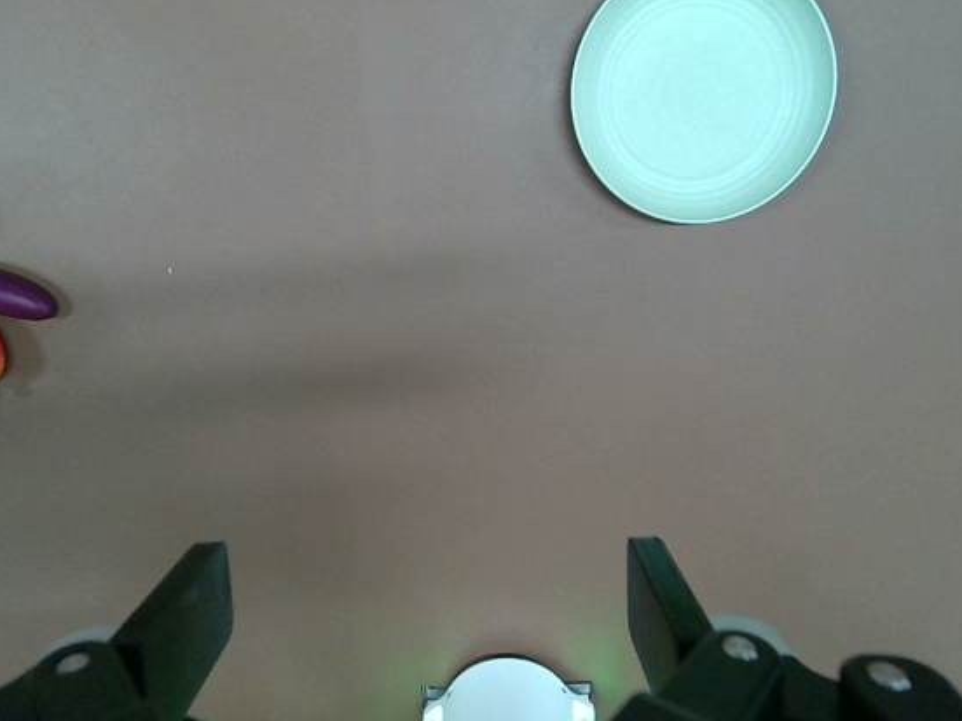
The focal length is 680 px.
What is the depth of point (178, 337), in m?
0.658
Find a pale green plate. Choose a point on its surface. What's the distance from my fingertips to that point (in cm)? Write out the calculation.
Where the fingertips would meet: at (429, 550), depth ≈ 16.4 cm
Pale green plate: at (704, 82), depth ≈ 58.3 cm
Ahead = object depth - fingertip depth = 58.3 - 16.4 = 41.9 cm
Right of the fingertips ≈ 21.1 cm
Down from the fingertips ≈ -25.2 cm
Straight-line distance = √(ahead² + right² + down²) = √(41.9² + 21.1² + (-25.2)²) = 53.3 cm
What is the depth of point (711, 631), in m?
0.114
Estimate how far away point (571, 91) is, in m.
0.574
